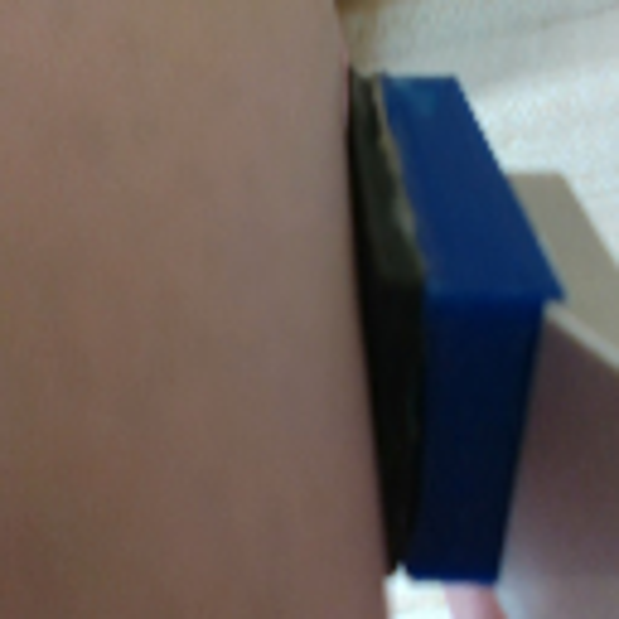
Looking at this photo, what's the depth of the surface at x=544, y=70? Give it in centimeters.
12.1
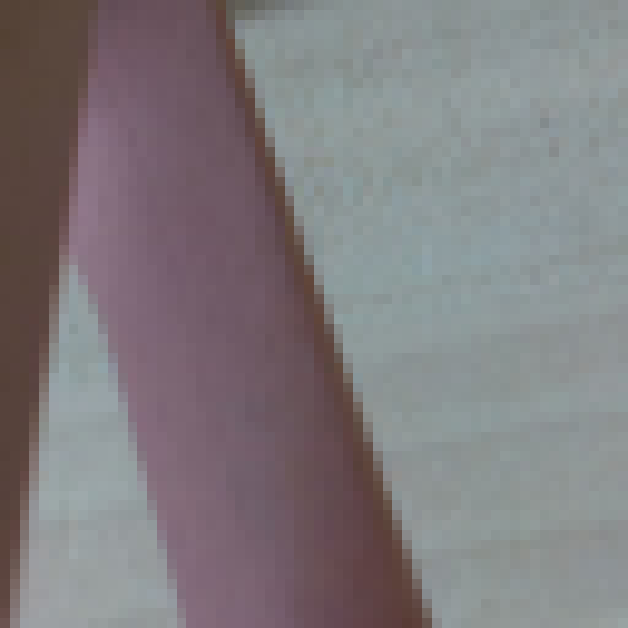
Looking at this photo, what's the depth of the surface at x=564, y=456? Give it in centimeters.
13.1
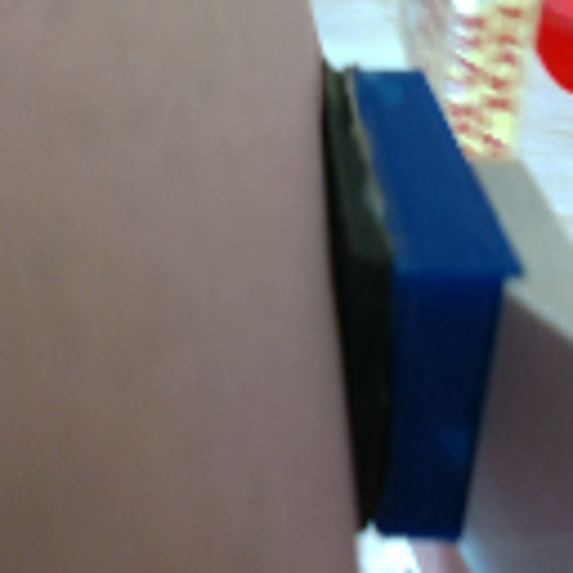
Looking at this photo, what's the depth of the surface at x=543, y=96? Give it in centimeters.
37.1
